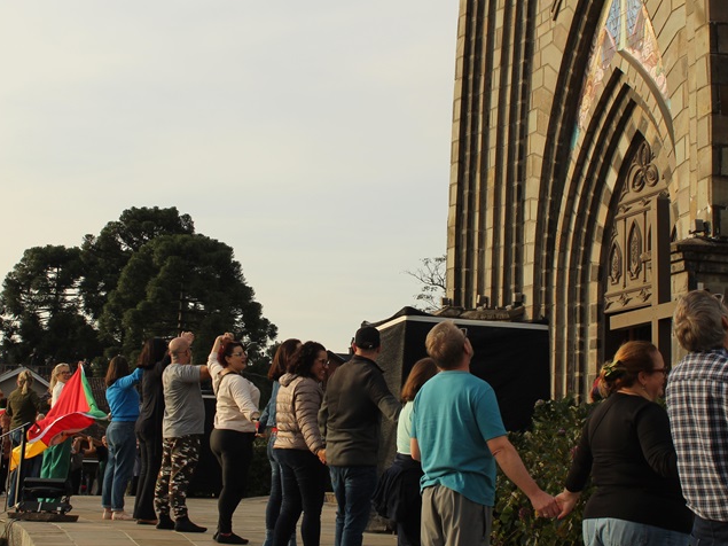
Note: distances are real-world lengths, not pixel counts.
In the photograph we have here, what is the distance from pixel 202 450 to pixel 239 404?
9.77 m

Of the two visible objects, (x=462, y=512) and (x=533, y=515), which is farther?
(x=533, y=515)

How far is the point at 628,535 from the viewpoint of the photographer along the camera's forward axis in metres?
5.48

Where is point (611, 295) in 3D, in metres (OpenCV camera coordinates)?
(3.59, 0.32, 18.14)

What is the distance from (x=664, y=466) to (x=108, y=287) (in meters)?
58.6

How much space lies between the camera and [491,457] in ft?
21.1

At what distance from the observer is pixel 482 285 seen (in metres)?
21.4

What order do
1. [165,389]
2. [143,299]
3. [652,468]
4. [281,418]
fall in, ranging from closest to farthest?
[652,468], [281,418], [165,389], [143,299]

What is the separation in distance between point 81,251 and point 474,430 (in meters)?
59.2

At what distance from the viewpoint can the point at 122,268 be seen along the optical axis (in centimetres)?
6041

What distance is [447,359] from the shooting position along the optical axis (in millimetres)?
6582

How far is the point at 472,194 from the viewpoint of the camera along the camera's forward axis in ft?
72.4

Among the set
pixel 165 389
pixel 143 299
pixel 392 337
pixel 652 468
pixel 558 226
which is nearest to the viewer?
pixel 652 468

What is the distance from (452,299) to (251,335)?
34722mm

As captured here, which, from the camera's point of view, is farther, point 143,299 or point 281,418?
point 143,299

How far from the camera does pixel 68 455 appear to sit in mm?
14370

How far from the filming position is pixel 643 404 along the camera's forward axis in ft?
18.6

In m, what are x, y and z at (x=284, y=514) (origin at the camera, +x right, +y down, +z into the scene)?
(-0.58, 1.78, 9.26)

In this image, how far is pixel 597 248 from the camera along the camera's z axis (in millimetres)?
18523

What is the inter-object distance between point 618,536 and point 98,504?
1249cm

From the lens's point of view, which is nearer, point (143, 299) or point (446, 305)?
point (446, 305)

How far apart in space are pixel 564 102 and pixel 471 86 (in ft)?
11.0

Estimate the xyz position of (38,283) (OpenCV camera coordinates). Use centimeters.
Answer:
(-1666, 55, 6426)
